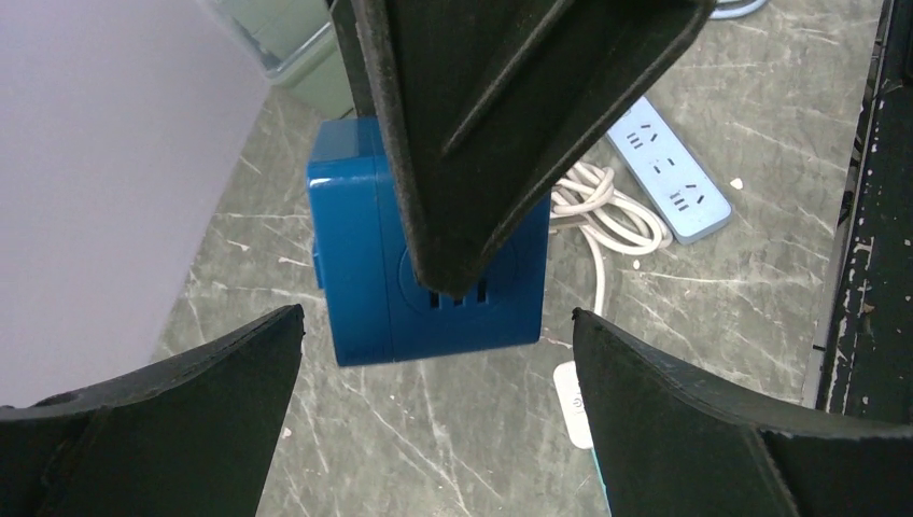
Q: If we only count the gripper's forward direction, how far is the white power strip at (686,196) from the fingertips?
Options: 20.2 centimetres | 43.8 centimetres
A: 20.2 centimetres
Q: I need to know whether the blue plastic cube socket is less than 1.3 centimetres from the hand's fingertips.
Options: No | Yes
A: No
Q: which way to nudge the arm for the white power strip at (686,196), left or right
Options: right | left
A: right
